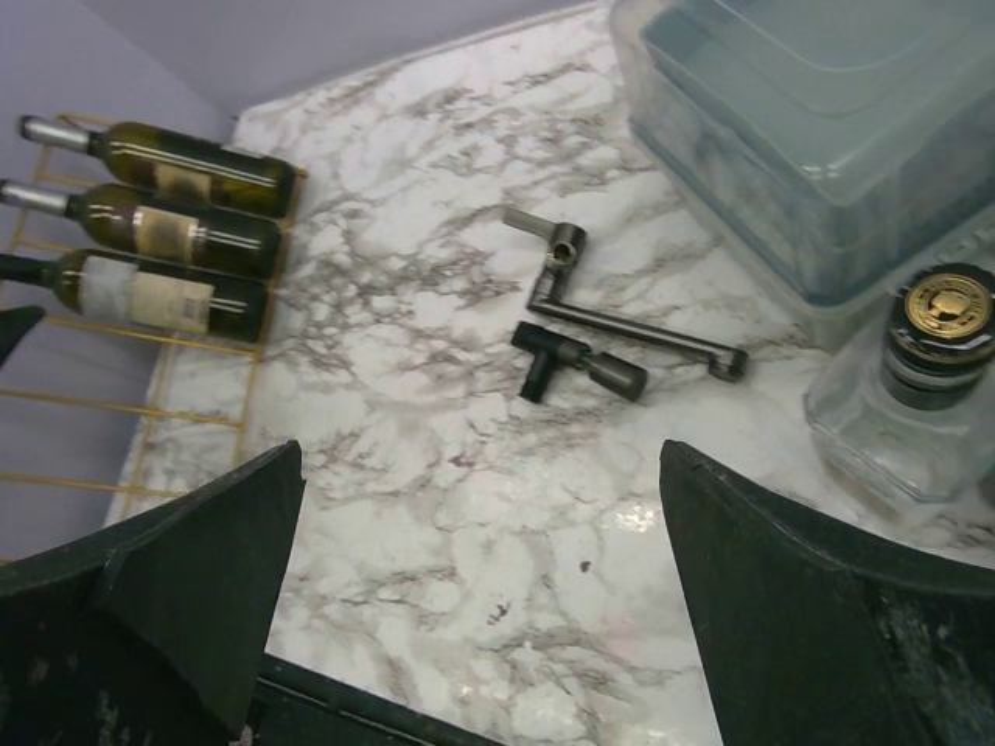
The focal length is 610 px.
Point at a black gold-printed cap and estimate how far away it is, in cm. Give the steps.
Location: (941, 330)
Edge pixels: (941, 264), (941, 376)
Apparent span = 376 − 264 = 112 px
Actual span ≈ 3.1 cm
Depth = focal length × actual span / apparent span = 610 × 3.1 / 112 = 16.9 cm
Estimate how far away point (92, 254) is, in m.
0.65
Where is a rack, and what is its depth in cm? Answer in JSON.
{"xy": [129, 488], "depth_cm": 76.1}
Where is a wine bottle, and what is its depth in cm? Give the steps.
Location: (101, 286)
Edge pixels: (126, 323), (137, 260)
Apparent span = √((137 − 126)² + (323 − 260)²) = 64 px
Actual span ≈ 7.0 cm
Depth = focal length × actual span / apparent span = 610 × 7.0 / 64 = 66.7 cm
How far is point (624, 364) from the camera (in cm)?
48.0
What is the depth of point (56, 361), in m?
0.76
